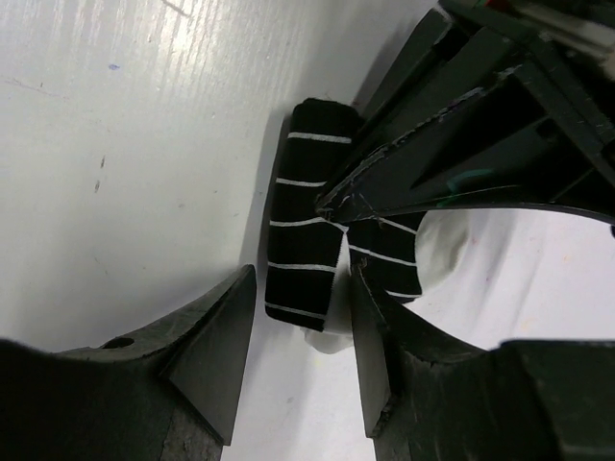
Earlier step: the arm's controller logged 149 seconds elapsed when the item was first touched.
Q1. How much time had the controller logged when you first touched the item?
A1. The controller had logged 149 seconds.

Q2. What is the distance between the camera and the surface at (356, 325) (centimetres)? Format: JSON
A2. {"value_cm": 12.4}

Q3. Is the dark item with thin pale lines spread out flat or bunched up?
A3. Bunched up

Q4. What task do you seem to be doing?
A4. Handling a striped cloth, possibly folding it

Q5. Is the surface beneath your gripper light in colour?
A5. Yes, it is

